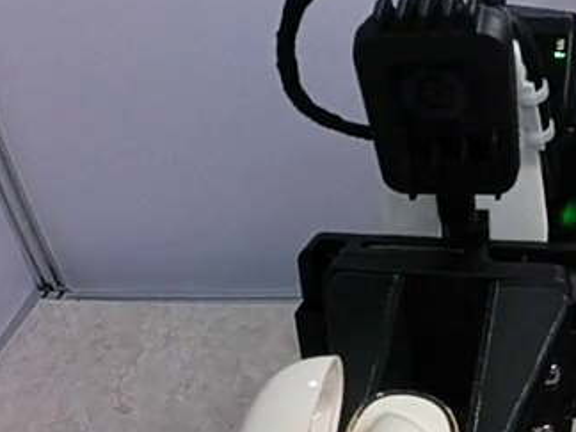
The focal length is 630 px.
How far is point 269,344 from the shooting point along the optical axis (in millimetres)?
684

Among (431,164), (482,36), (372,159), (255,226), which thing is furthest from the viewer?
(255,226)

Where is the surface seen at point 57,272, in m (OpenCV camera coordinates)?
(-0.357, 0.086, 0.927)

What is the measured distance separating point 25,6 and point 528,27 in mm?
666

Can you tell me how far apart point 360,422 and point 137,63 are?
657mm

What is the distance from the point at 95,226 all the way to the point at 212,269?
0.584 ft

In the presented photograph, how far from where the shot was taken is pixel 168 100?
0.722 meters

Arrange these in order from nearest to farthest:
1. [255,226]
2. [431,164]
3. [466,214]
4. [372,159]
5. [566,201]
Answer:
[431,164] → [466,214] → [566,201] → [372,159] → [255,226]

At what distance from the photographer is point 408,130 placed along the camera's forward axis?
146mm

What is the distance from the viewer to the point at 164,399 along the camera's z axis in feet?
2.107

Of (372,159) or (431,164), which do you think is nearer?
(431,164)

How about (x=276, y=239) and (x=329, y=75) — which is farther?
(x=276, y=239)

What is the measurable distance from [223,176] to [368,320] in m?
0.615

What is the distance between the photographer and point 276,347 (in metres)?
0.674

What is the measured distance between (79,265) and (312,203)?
388 mm

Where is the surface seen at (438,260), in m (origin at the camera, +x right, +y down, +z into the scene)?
(0.042, 0.013, 0.173)

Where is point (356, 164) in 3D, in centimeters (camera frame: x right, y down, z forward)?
(7.7, -5.8, 70.9)

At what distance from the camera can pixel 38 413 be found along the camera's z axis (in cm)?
65.6

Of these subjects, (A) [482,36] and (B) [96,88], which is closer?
(A) [482,36]

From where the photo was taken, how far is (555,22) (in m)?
0.219

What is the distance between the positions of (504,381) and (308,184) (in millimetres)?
609

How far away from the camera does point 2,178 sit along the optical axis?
833 mm

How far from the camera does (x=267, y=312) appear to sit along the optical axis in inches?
28.72
